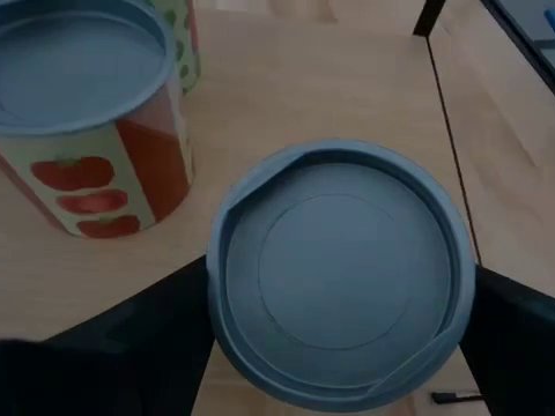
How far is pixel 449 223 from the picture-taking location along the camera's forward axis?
0.278ft

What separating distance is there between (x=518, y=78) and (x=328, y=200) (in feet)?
0.90

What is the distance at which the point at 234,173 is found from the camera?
0.16m

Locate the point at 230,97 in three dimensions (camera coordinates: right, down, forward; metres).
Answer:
(-0.023, -0.054, 0.187)

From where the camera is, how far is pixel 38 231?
14.4cm

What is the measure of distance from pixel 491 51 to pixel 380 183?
0.28 m

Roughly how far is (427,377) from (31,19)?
0.500 feet

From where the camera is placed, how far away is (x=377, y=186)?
0.09 metres

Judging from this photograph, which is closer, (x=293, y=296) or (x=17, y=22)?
(x=293, y=296)

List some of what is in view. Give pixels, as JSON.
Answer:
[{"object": "tomato can", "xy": [71, 116]}]

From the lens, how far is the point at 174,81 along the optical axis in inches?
4.39

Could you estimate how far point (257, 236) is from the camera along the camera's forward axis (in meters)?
0.10

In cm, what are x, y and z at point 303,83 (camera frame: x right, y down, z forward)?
(1.4, -6.5, 19.6)

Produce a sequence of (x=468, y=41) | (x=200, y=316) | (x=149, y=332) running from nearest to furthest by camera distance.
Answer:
(x=149, y=332) < (x=200, y=316) < (x=468, y=41)

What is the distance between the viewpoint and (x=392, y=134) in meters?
0.18

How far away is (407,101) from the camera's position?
0.638 feet

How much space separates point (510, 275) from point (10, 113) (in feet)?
0.73

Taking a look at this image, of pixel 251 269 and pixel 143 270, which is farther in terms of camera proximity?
pixel 143 270
